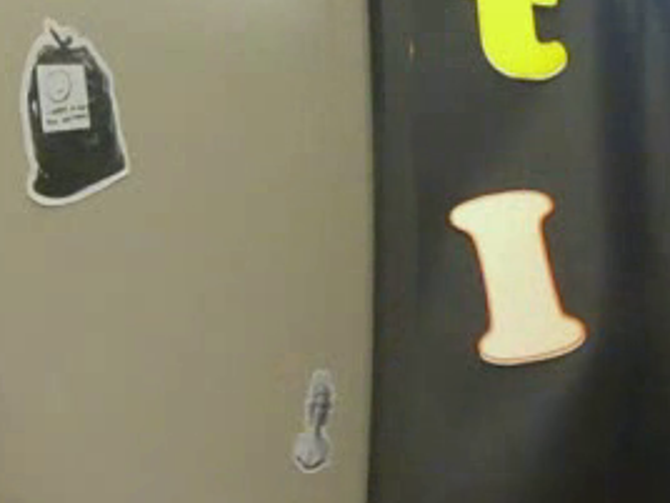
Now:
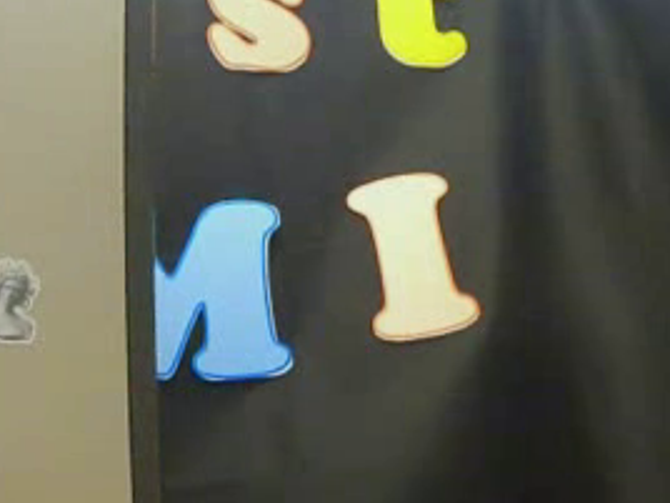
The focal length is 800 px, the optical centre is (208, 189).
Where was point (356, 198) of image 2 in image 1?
[460, 215]
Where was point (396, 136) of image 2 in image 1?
[497, 150]
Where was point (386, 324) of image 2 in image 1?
[491, 346]
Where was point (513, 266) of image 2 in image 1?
[616, 290]
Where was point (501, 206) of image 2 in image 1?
[603, 227]
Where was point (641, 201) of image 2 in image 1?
out of view
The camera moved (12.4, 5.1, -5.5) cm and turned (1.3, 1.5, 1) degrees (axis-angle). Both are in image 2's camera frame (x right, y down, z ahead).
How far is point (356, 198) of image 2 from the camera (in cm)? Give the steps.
Same point in image 1: (460, 215)
Lens distortion: too large to triangulate
Depth ≈ 122.9 cm
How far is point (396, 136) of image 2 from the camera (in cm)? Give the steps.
Same point in image 1: (497, 150)
Lens distortion: too large to triangulate
Depth ≈ 127.8 cm
